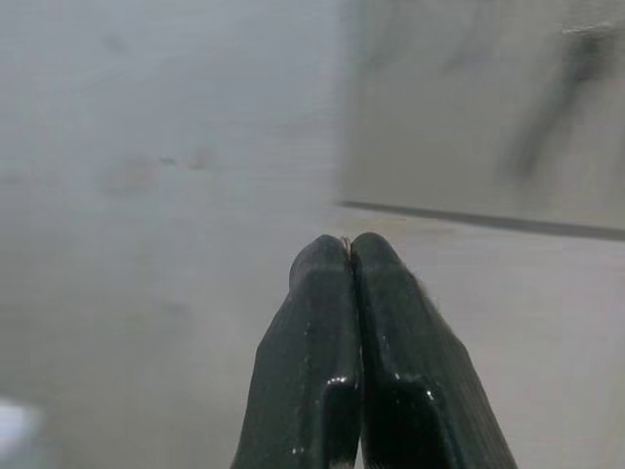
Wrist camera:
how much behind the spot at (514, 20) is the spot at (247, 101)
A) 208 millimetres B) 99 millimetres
B)
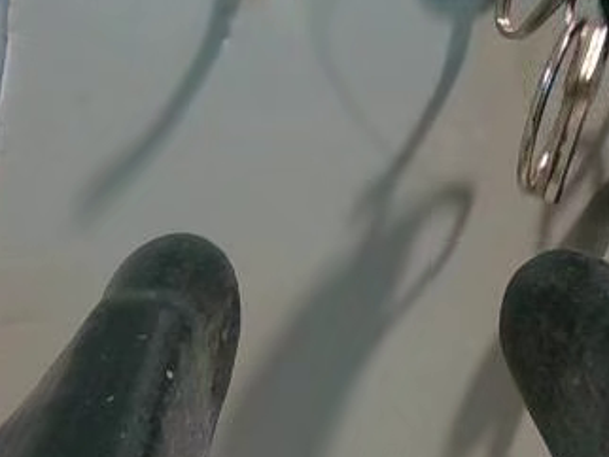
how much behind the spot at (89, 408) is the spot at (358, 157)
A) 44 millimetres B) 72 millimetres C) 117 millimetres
C)
